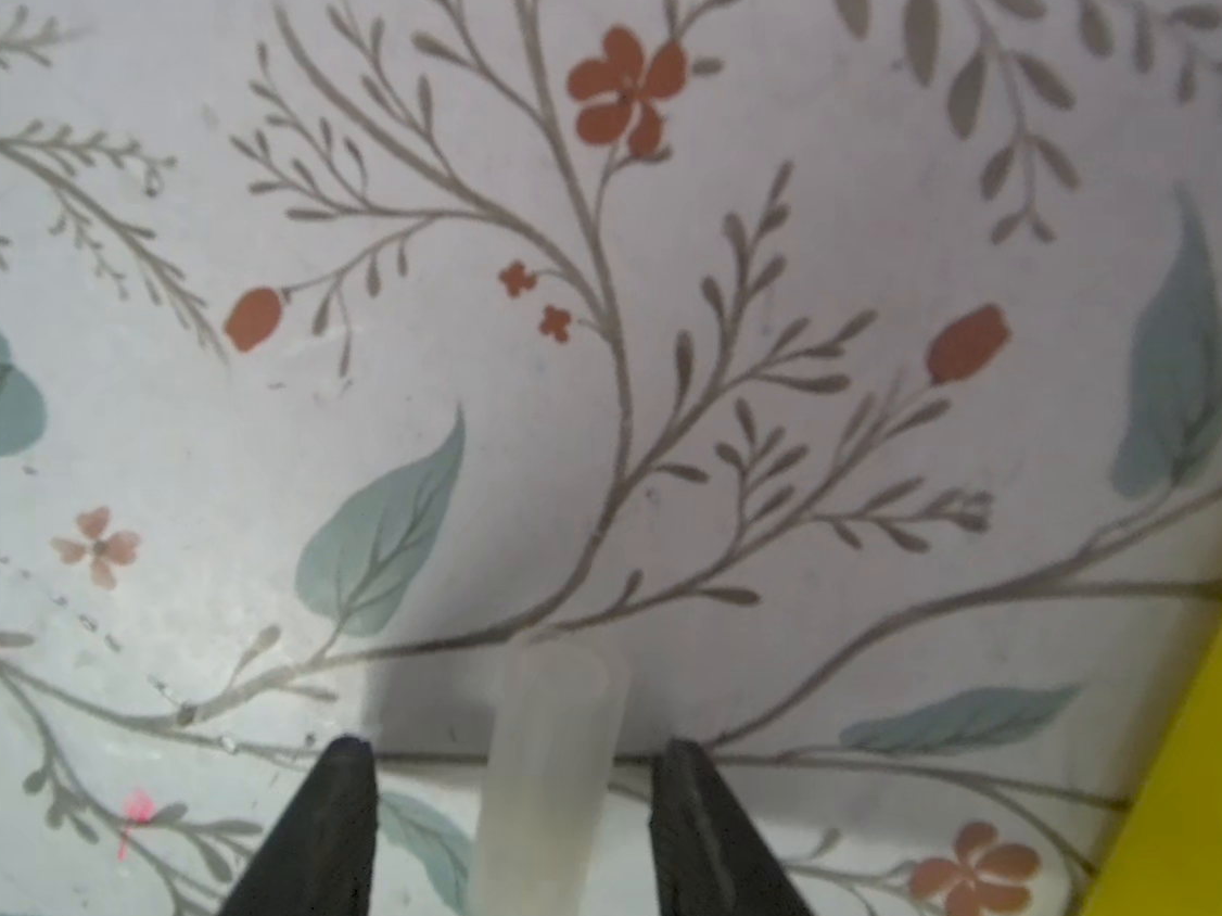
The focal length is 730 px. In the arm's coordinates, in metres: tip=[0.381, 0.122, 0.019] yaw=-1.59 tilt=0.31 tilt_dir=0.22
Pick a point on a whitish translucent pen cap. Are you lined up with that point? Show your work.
Whitish translucent pen cap: pixel (561, 672)
Going straight down, the gripper lands at: (519, 780)
Gap right in the image ≈ 0.005 m
Gap up in the image ≈ 0.014 m
Image right, in the arm's axes = (cos(yaw), sin(yaw)) = (cos(-1.59), sin(-1.59)) = (-0.019, -1.000)
Image up, in the arm's axes = (-sin(yaw), cos(yaw)) = (1.000, -0.019)
Move = gap right × image right + gap up × image up = 0.005 × (-0.019, -1.000) + 0.014 × (1.000, -0.019) = (0.014, -0.005) m
Goal = tip + move = (0.381, 0.122) + (0.014, -0.005) = (0.395, 0.117) m
Distance to move = √(0.014² + (-0.005)²) = 0.015 m
Lined up (within 0.02 m)? 0.015 < 0.02, so yes
